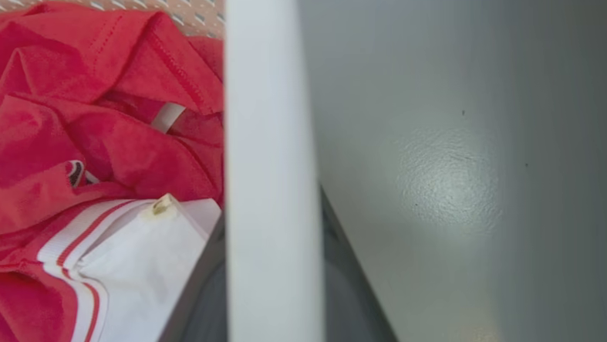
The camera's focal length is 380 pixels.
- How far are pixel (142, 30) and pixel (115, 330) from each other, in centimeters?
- 12.2cm
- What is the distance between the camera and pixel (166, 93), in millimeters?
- 165mm
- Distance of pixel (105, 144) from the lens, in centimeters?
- 14.9cm
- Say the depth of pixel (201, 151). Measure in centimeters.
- 17.3cm
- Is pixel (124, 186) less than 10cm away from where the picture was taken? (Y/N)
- N
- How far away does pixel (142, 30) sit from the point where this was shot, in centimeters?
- 14.7cm
